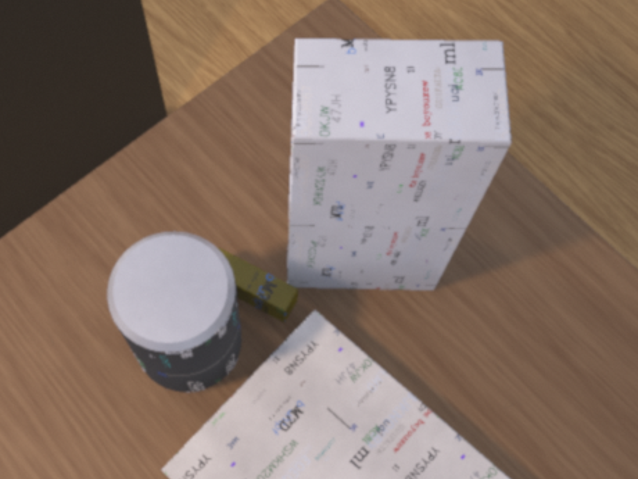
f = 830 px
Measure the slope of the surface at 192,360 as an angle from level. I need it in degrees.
90°

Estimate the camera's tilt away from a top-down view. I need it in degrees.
24°

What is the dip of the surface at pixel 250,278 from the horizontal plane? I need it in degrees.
0°

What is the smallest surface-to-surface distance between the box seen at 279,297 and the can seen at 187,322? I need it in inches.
0.3 in

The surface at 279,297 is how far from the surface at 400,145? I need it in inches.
7.3 in

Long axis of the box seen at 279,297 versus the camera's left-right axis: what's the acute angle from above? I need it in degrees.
28°

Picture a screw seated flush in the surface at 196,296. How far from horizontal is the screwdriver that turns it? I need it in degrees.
90°

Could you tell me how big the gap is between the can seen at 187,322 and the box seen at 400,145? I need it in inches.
1.7 in

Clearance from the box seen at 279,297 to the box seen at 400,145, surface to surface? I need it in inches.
0.2 in

